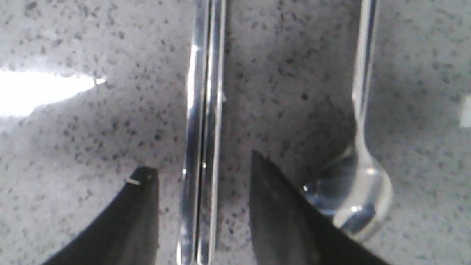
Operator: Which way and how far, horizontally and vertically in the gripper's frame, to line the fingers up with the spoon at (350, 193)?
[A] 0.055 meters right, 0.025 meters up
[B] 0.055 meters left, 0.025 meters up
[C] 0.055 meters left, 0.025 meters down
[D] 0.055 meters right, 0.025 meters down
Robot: D
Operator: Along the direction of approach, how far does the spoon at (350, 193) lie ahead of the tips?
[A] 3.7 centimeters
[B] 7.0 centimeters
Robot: A
